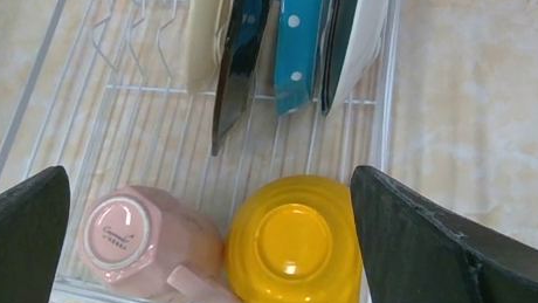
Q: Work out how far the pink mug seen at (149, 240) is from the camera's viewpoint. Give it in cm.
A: Estimated at 32.3 cm.
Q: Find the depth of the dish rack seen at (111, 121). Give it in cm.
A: Depth: 53.7 cm.
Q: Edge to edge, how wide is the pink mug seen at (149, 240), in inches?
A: About 2.7 in across.
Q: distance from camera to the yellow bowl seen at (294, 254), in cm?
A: It's roughly 35.4 cm from the lens.
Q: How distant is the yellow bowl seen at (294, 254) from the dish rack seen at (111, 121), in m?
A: My estimate is 0.264 m.
